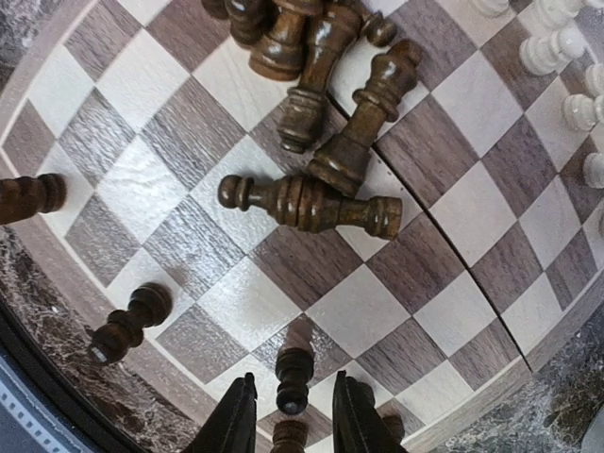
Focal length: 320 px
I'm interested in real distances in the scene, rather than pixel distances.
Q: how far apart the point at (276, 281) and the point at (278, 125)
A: about 5.6 centimeters
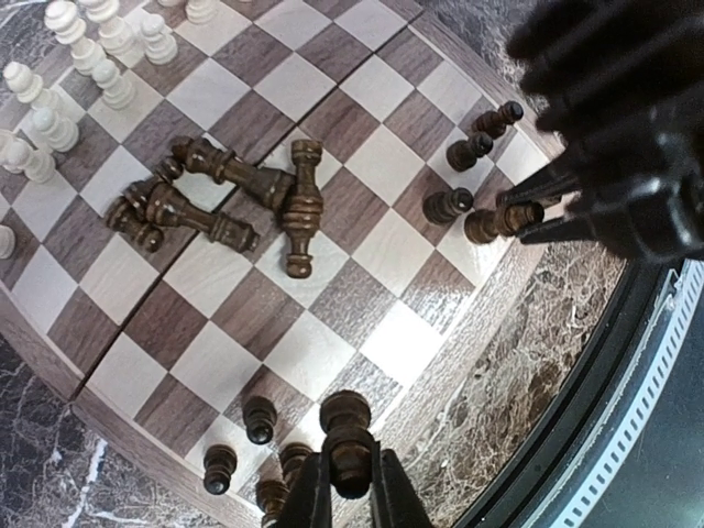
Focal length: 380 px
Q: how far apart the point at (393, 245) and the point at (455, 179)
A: about 4.9 centimeters
